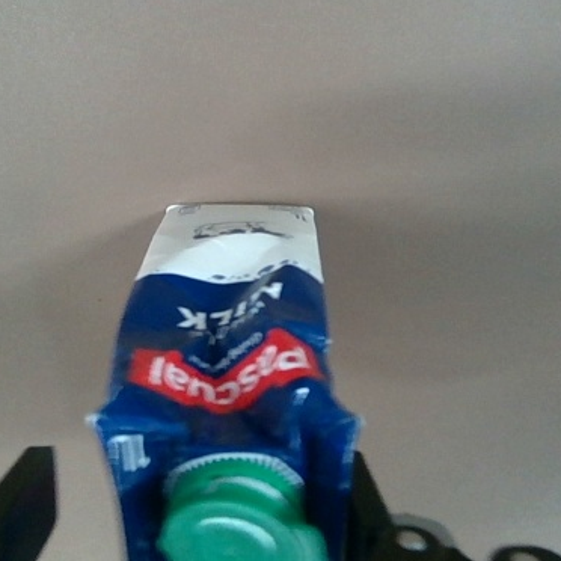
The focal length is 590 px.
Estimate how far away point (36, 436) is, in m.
0.339
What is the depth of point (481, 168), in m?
0.293
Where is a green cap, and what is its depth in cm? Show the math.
Location: (236, 534)
Endpoints: (163, 525), (309, 525)
Size in pixels = 309 - 163 = 146 px
Real size: about 3.2 cm
Distance = focal length * real size / size in pixels = 590 * 3.2 / 146 = 12.9 cm
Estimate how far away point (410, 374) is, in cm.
33.3
